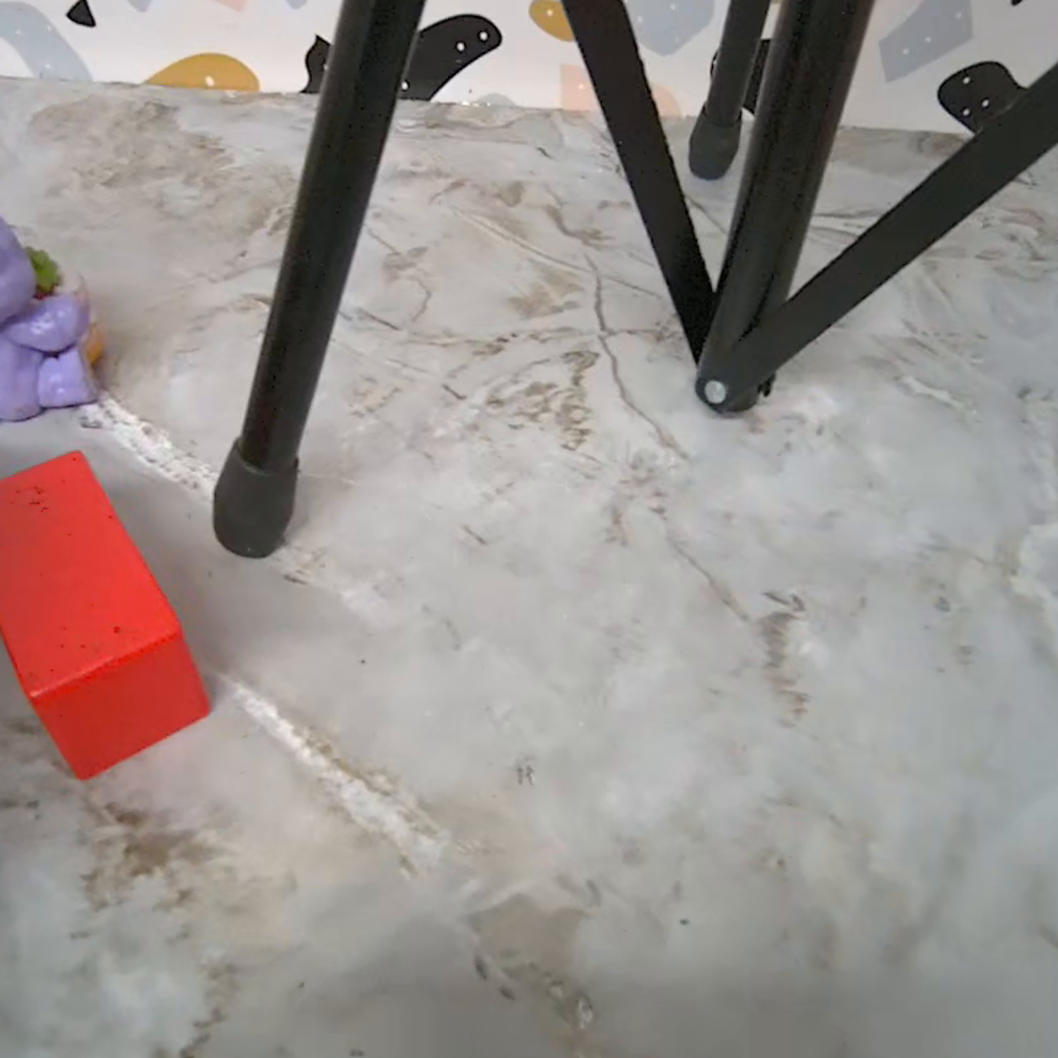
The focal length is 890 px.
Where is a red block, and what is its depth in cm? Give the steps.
Pixel: (90, 629)
Edge pixels: (10, 476), (146, 747)
Apparent size = √((146 - 10)² + (747 - 476)²) = 303 px
True size ≈ 6.1 cm
Distance from the camera = focal length × true size / apparent size = 890 × 6.1 / 303 = 17.9 cm
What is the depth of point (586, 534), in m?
0.226
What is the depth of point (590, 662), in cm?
20.2
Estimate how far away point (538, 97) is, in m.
0.395
